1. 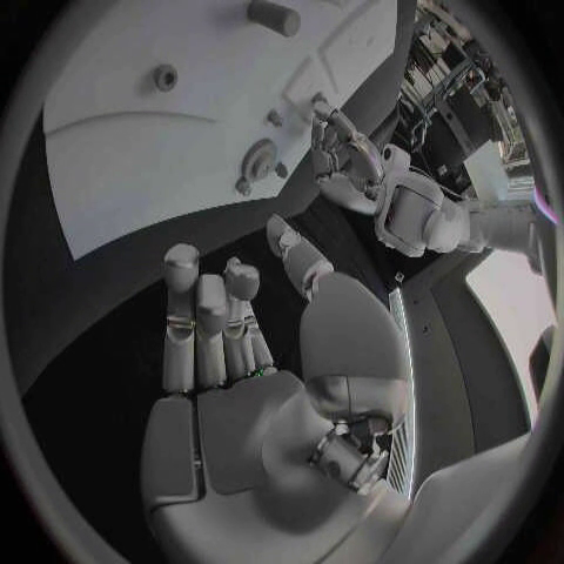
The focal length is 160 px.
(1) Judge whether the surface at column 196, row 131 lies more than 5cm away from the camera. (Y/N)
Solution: Y
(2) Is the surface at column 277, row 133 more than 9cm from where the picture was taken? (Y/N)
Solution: Y
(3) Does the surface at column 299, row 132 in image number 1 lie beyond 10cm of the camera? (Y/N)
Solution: Y
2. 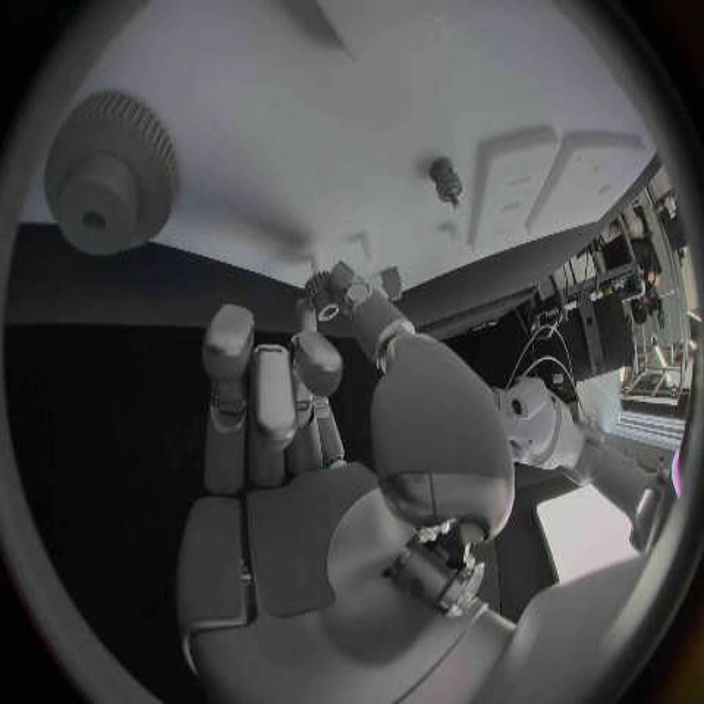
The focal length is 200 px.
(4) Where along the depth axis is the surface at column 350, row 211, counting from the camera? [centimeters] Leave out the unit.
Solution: 10.7
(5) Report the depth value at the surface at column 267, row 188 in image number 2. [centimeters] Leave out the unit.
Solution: 7.6
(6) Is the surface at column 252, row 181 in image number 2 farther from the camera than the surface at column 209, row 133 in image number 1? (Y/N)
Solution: N
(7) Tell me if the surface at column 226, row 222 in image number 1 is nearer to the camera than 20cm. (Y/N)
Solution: N
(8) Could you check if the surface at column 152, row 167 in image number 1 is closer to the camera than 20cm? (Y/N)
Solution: Y
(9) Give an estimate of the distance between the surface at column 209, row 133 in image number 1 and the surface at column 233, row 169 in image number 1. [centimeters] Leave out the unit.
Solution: 7.1
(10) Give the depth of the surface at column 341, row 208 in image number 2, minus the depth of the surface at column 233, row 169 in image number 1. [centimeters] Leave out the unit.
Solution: -9.0
